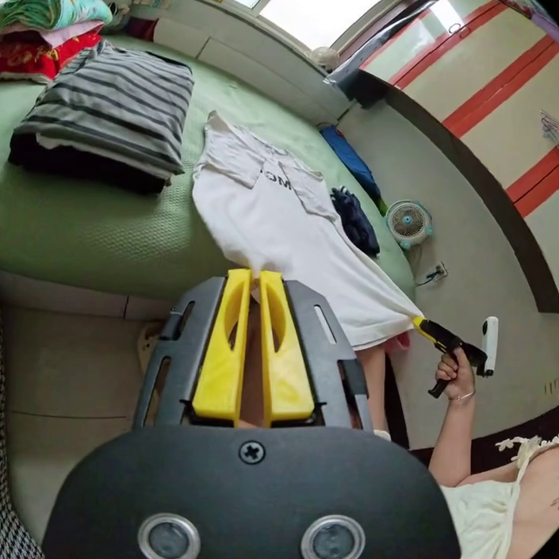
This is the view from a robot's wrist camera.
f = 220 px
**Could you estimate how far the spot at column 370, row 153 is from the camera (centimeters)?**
173.9 centimeters.

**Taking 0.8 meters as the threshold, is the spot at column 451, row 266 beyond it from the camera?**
Yep.

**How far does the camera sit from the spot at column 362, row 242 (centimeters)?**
83.4 centimeters.

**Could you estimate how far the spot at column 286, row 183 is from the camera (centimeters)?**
72.9 centimeters.

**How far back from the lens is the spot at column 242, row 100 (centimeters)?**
104.2 centimeters.

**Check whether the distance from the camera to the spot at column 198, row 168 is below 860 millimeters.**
Yep.

